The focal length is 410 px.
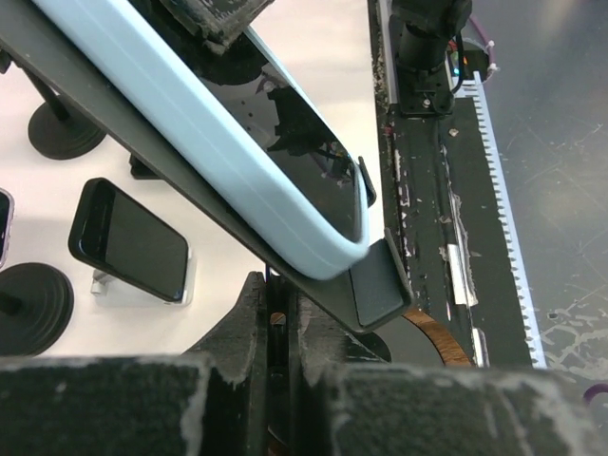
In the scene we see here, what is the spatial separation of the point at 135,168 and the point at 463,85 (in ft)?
1.50

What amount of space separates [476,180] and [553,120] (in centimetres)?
14.7

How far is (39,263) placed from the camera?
0.46 m

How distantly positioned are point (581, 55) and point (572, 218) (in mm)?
272

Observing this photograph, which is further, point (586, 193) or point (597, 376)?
point (586, 193)

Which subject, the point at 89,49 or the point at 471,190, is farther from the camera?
the point at 471,190

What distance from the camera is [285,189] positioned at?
7.4cm

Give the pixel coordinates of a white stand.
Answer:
(125, 293)

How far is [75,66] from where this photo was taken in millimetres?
63

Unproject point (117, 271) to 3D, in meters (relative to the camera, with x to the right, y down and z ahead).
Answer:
(-0.161, 0.037, 0.345)

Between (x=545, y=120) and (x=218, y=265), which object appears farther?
(x=545, y=120)

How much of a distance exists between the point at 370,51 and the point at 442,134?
0.18 m

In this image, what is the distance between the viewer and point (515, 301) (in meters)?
0.44

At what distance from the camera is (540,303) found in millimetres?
438

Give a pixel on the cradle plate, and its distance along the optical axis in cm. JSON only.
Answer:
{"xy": [370, 290], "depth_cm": 10.4}

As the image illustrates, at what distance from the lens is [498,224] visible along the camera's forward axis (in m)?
0.48

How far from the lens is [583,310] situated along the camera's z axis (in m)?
0.43

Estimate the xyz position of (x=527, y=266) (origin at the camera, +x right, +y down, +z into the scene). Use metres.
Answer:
(0.243, 0.042, 0.456)

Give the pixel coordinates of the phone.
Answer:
(256,133)

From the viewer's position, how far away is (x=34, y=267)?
0.46m
